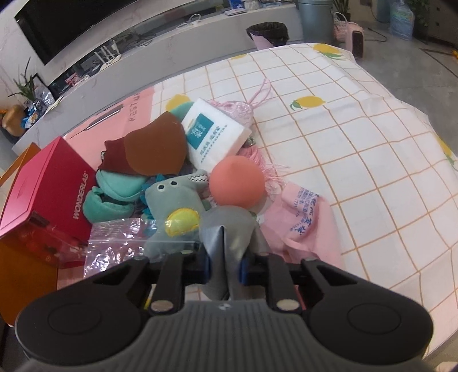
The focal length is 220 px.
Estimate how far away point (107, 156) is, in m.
0.25
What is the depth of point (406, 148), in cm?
18.4
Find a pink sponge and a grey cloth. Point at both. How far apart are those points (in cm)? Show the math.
Pink sponge: at (237, 181), depth ≈ 18.8 cm
Grey cloth: at (229, 247), depth ≈ 11.2 cm
Offset in the image plane ≈ 4.0 cm
Depth offset = 18.8 - 11.2 = 7.6 cm
Total distance = √(offset in the image plane² + depth offset²) = √(4.0² + 7.6²) = 8.6 cm
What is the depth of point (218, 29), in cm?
116.4
